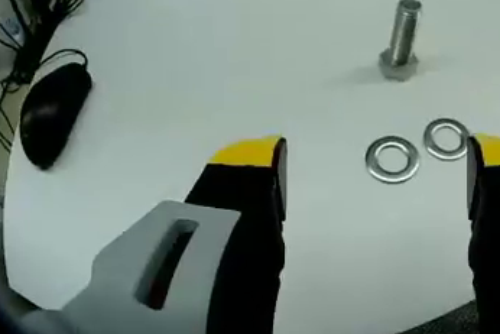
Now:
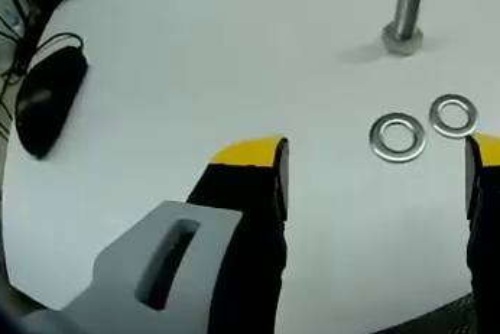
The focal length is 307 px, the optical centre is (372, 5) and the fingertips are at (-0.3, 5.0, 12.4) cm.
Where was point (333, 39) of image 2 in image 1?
[331, 63]
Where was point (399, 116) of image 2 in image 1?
[393, 139]
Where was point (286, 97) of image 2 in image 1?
[286, 117]
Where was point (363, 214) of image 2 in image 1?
[360, 230]
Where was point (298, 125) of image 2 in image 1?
[297, 144]
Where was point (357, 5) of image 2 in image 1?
[355, 30]
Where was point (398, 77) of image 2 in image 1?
[393, 101]
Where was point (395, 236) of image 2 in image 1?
[390, 250]
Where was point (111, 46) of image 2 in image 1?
[115, 62]
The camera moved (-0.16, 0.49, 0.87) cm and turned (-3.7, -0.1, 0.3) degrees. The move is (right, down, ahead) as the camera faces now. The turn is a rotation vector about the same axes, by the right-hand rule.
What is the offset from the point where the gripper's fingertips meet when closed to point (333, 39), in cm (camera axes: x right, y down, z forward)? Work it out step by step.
Same point in image 1: (331, 63)
Lens distortion: small
Corrected for the turn = (331, 63) rotated by (3.7, 0.1, -0.3) degrees = (332, 43)
Disparity in y = 43 - 39 = 4 px, too small to triangulate
Estimated depth ≈ 25.2 cm
Right of the camera = (x - centre x) · depth / focal length = (333 - 372) · 25.2 / 307 = -3.2 cm
Down from the camera = (y - centre y) · depth / focal length = (39 - 5) · 25.2 / 307 = 2.8 cm
From the fingertips = (right, down, depth) - fingertips = (-3.2, 2.8, 25.2) - (-0.3, 5.0, 12.4) = (-2.9, -2.2, 12.8) cm
If I closed now, would that point be between the fingertips? no
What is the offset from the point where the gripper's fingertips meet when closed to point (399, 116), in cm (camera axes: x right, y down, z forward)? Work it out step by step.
Same point in image 1: (393, 139)
Lens distortion: small
Corrected for the turn = (393, 139) rotated by (3.7, 0.1, -0.3) degrees = (394, 116)
Disparity in x = 394 - 399 = -5 px, too small to triangulate
Estimated depth ≈ 20.1 cm
Right of the camera ≈ 1.9 cm
Down from the camera ≈ 7.7 cm
From the fingertips = (right, down, depth) - fingertips = (1.9, 7.7, 20.1) - (-0.3, 5.0, 12.4) = (2.2, 2.7, 7.7) cm
If I closed now, would that point be between the fingertips? no
